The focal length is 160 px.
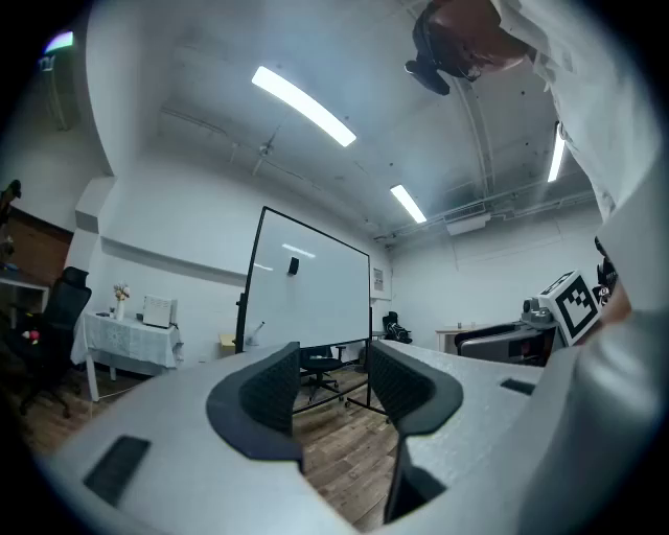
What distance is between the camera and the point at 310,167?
239.7 centimetres

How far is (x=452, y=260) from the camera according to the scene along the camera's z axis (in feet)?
11.282

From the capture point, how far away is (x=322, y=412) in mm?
1313

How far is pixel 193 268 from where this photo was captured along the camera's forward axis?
1558 millimetres

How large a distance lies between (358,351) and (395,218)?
3.284m

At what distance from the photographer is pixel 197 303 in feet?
4.976

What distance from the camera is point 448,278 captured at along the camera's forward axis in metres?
3.409

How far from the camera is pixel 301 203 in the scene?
279.4cm

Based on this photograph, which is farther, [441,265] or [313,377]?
[441,265]

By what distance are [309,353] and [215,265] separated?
173.3 cm

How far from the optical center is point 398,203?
3231 millimetres

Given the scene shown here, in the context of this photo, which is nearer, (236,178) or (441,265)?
(236,178)

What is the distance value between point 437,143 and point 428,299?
133.32 inches

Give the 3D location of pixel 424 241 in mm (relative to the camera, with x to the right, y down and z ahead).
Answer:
(2455, -663, 4041)

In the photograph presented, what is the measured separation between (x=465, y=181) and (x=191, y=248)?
179.38 inches

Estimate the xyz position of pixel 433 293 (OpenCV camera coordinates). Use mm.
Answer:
(2438, 693, 3600)

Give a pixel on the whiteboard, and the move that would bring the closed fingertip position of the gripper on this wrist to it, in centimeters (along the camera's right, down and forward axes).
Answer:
[308, 284], offset (-20.6, 8.4, 101.0)

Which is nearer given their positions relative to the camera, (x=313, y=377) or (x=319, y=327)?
(x=319, y=327)
